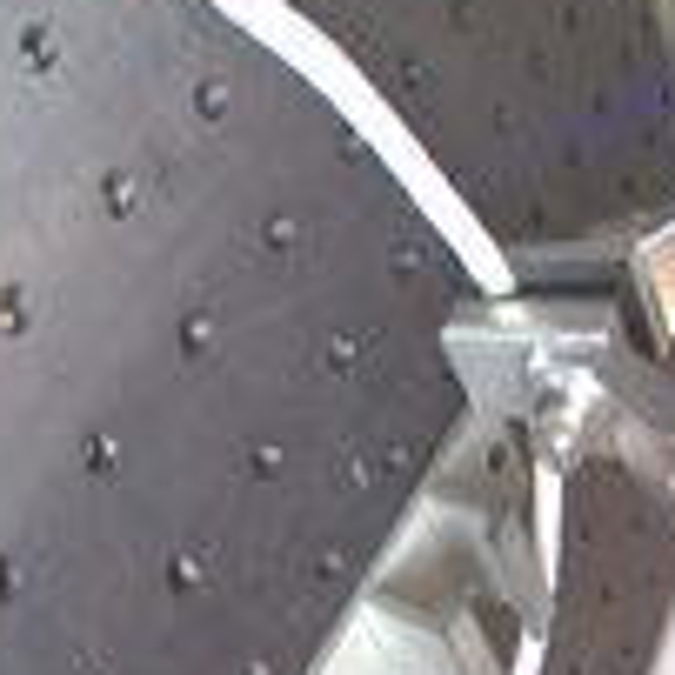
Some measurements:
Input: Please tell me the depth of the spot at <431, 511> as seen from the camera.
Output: 6.4 in
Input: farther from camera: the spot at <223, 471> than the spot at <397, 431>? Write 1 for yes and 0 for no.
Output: 0
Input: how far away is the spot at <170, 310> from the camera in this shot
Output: 5.0 in
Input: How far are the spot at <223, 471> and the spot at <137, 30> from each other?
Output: 2.5 in
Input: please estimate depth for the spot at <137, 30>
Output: 4.8 in
